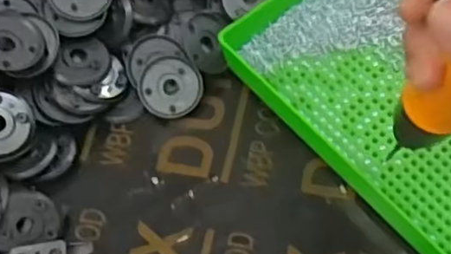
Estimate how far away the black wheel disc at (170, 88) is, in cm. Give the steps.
Opposite edges: (136, 88), (203, 88)
Actual size ~ 4.6 cm
Apparent size = 203 - 136 = 67 px
Focal length ~ 640 px
Depth = focal length * actual size / apparent size = 640 * 4.6 / 67 = 43.9 cm
